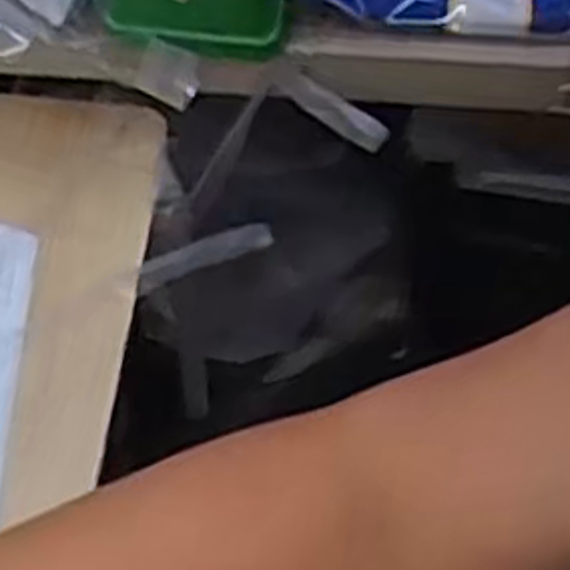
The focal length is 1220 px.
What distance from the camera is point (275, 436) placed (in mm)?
382

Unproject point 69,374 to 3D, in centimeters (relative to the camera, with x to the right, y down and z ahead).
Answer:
(-9.3, 3.9, 53.5)

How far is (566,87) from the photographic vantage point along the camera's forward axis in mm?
556

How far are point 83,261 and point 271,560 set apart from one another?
0.237m

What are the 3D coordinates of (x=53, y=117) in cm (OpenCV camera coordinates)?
(-11.5, -8.4, 61.7)

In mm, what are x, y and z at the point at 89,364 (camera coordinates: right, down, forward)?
(-85, 34, 538)

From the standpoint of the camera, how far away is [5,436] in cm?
51.9

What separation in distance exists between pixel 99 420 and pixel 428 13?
0.229 m

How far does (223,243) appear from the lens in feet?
1.866

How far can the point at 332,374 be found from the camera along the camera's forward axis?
103.5 cm

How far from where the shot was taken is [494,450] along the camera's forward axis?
33.5cm

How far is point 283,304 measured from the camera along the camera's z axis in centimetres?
97.7

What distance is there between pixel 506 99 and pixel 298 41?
103 millimetres

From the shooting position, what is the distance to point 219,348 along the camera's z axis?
983 mm

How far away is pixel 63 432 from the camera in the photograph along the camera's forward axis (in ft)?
1.713

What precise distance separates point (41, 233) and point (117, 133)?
0.233 ft

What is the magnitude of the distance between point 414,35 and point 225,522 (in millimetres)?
265
